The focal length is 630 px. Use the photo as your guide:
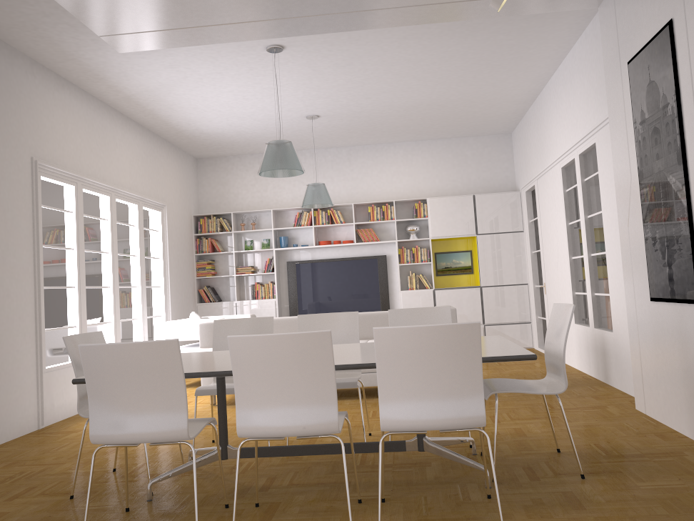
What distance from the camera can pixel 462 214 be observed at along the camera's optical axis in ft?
33.1

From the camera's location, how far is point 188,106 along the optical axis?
791cm

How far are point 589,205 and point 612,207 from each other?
34.4 inches

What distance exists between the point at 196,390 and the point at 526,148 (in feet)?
21.9

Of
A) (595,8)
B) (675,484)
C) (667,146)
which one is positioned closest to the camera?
(675,484)

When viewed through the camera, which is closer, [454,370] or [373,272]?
[454,370]

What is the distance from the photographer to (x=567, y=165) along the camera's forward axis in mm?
7317

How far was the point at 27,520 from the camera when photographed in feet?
11.1

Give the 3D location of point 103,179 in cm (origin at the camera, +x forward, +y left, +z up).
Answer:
(742, 285, 95)

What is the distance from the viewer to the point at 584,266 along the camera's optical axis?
22.9ft

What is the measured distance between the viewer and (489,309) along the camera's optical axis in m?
9.99

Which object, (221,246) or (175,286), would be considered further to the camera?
(221,246)

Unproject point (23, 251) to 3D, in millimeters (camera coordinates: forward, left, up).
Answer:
(5781, 2936, 79)

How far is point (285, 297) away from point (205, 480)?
674 centimetres

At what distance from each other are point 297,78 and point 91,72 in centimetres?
216

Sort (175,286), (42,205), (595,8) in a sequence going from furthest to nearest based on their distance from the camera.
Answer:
1. (175,286)
2. (42,205)
3. (595,8)

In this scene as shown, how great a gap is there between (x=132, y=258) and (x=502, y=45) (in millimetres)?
5191

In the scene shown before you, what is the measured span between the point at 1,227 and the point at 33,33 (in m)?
1.72

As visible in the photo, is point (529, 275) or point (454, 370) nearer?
point (454, 370)

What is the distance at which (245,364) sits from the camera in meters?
2.89

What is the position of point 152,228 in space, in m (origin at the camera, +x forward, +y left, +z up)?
(8.91, 2.73, 0.45)

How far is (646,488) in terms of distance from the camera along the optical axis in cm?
324

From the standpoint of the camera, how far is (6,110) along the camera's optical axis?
5.63 metres
